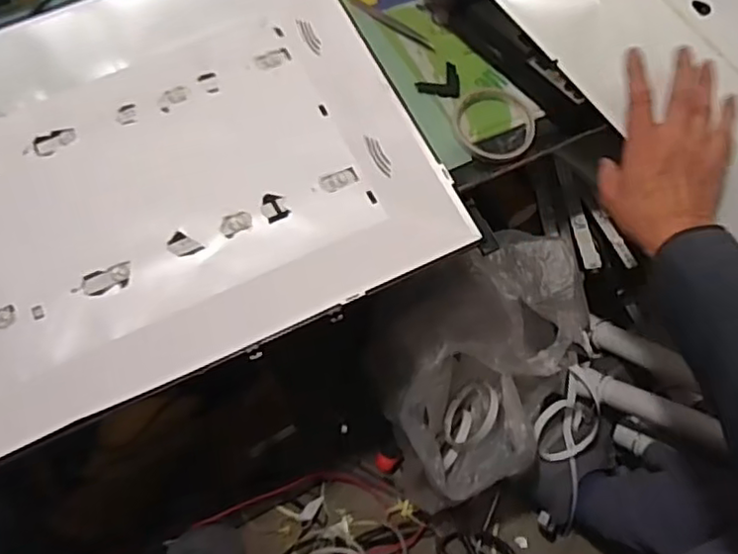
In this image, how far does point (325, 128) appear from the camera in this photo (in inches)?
25.17

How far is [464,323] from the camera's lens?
71.6 centimetres

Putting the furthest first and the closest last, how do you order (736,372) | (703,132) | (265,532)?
(265,532) > (703,132) > (736,372)

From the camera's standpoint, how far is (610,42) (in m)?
0.635

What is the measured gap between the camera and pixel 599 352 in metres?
0.797

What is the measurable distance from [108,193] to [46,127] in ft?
0.356

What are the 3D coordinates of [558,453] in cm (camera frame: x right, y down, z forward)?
(21.9, 20.4, 74.7)

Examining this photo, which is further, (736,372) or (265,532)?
(265,532)

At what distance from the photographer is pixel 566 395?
0.768 metres

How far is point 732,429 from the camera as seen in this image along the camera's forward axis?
0.446 m

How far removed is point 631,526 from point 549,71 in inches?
18.96

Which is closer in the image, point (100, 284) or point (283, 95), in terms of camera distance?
point (100, 284)

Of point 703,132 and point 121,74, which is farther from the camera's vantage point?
point 121,74

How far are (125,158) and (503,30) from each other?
0.404 m

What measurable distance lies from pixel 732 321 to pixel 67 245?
0.553m

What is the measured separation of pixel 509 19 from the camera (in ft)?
2.166

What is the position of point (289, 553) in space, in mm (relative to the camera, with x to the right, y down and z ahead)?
(-94, 326, 762)

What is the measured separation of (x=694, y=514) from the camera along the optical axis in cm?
62.4

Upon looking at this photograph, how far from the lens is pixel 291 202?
0.615 meters

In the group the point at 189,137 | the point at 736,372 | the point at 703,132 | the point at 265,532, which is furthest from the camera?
the point at 265,532

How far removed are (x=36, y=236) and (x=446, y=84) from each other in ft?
1.448

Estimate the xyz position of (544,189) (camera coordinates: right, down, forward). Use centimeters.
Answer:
(23.7, -11.8, 87.4)

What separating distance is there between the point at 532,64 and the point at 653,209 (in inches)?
8.58
